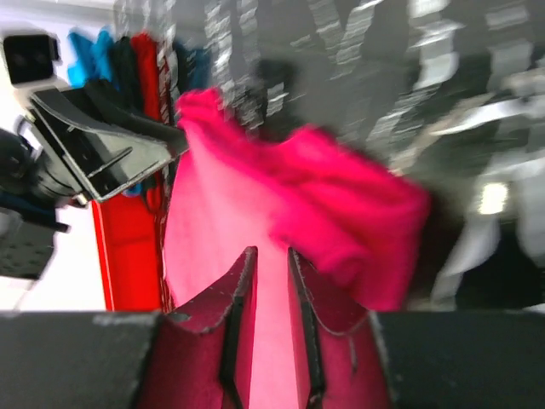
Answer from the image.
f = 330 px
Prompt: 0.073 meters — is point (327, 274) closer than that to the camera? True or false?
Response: false

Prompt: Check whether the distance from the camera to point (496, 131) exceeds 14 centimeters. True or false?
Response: false

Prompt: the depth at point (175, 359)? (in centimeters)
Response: 3.7 centimeters

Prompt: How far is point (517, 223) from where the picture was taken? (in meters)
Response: 0.095 meters

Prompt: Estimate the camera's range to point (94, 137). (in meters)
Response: 0.277 meters

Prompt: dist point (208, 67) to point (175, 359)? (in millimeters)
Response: 274 millimeters

